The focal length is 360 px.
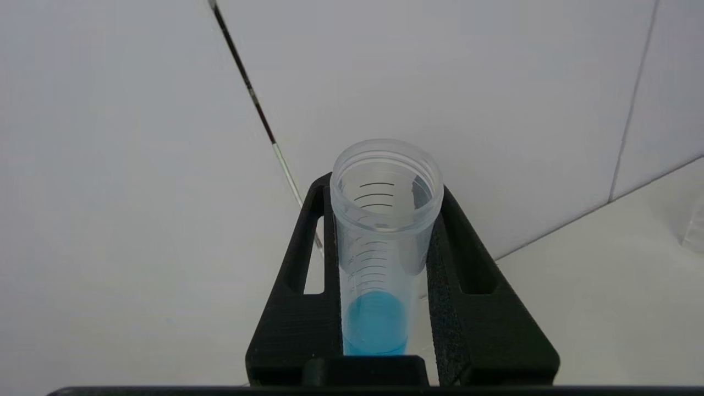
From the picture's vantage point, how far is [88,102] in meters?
0.225

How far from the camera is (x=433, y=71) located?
0.299 m

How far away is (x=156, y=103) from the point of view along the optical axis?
239 mm

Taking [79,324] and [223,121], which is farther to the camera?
[79,324]

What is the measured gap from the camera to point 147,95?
0.234m

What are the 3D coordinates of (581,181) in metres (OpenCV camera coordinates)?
(0.301, -0.018, 0.456)

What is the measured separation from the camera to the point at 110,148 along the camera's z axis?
0.243 metres

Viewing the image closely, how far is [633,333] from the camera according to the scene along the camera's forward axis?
367mm

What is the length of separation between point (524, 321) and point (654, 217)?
0.531 m

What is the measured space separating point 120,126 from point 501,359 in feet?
0.866

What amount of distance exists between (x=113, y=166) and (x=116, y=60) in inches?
2.93

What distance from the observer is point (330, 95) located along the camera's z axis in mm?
279

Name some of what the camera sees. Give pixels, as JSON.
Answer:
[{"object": "tube", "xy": [380, 263]}]

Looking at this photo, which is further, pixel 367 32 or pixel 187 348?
pixel 187 348

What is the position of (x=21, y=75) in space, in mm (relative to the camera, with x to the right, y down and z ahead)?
(-192, -71, 207)

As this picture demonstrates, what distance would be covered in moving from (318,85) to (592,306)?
15.41 inches

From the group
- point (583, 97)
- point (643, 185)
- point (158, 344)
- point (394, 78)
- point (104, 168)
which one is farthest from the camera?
point (643, 185)

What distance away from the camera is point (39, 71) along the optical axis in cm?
20.9
